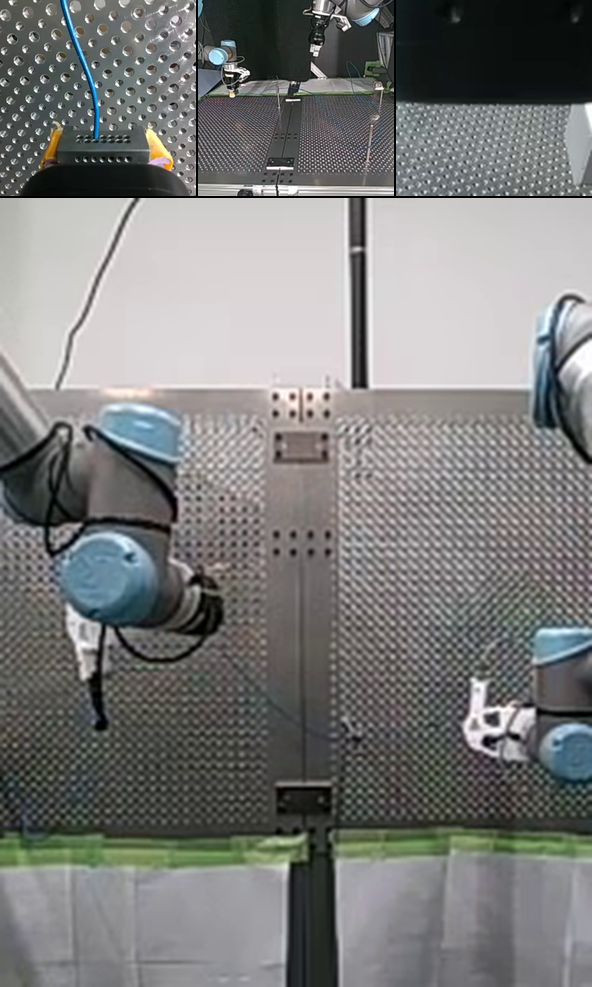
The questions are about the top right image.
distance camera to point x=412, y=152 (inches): 27.8
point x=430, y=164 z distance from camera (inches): 27.3
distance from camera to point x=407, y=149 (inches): 27.9
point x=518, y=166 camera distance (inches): 29.0
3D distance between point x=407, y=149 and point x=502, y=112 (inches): 7.5
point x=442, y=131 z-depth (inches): 29.9
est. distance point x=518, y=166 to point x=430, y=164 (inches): 4.9
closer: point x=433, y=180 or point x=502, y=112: point x=433, y=180
